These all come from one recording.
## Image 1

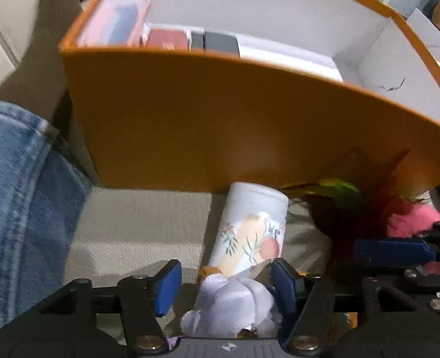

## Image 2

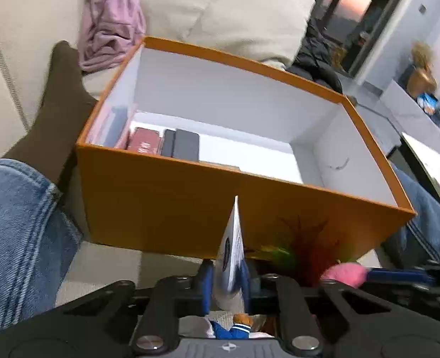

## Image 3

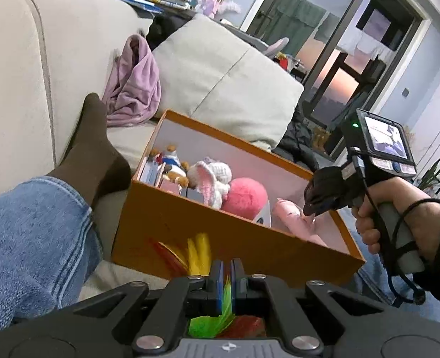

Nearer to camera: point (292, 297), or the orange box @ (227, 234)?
point (292, 297)
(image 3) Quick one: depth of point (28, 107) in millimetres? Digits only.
263
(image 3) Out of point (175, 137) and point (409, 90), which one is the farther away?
point (409, 90)
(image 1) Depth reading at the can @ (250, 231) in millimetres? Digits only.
147
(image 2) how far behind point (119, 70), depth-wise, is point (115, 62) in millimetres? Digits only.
222
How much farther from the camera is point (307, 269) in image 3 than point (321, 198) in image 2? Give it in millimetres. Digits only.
100
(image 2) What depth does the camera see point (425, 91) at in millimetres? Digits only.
1873
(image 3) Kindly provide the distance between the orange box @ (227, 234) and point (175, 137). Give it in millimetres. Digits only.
216
